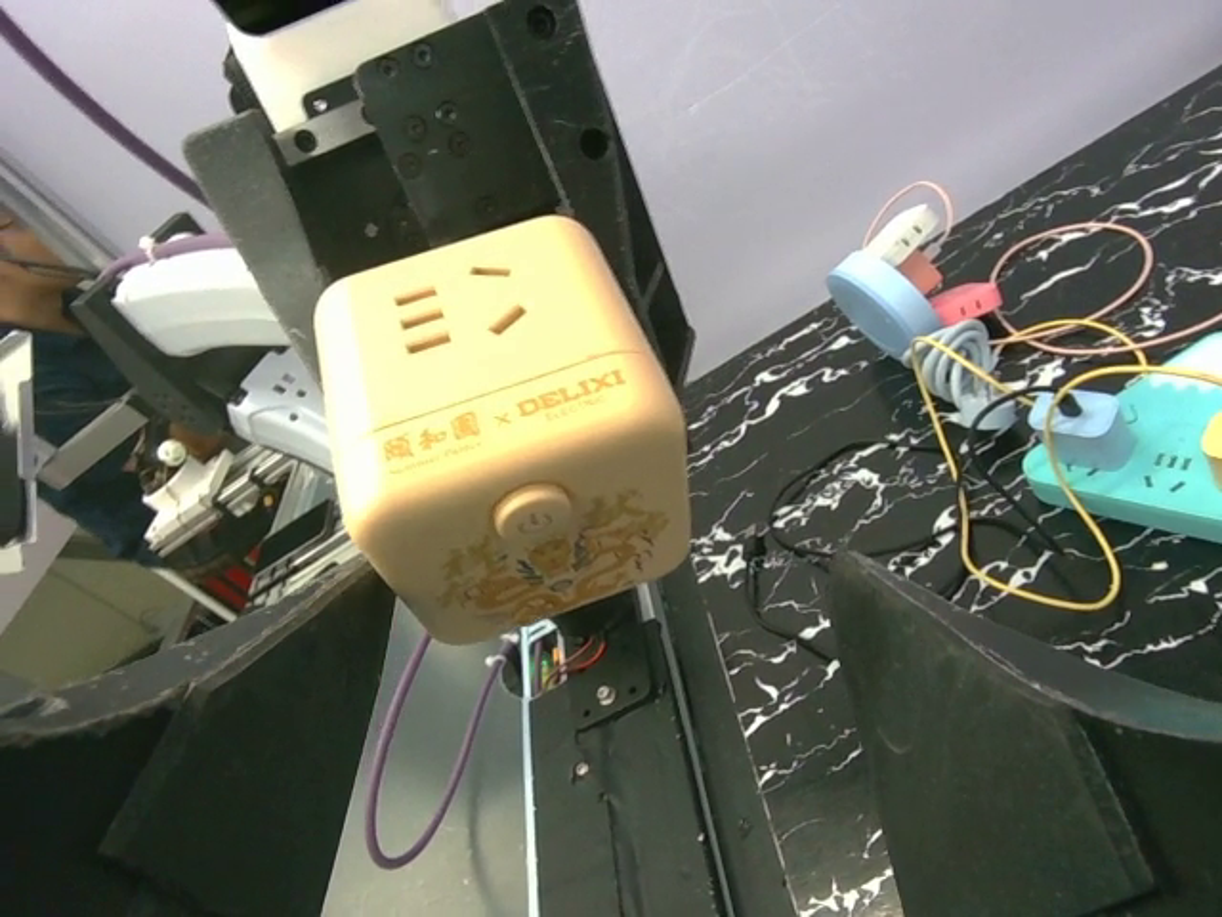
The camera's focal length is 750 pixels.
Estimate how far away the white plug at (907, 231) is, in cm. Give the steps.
Physical span ≈ 5.2 cm
Edges: (881, 258), (931, 208)
Span in pixels = √((931 - 881)² + (258 - 208)²) = 71 px
Distance from the camera = focal length · physical span / span in pixels = 750 · 5.2 / 71 = 54.9 cm
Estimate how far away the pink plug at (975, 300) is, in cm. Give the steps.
Physical span ≈ 5.0 cm
Edges: (934, 311), (999, 294)
Span in pixels = √((999 - 934)² + (311 - 294)²) = 67 px
Distance from the camera = focal length · physical span / span in pixels = 750 · 5.0 / 67 = 56.0 cm
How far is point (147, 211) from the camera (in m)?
0.713
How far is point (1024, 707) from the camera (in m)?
0.076
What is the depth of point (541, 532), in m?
0.120
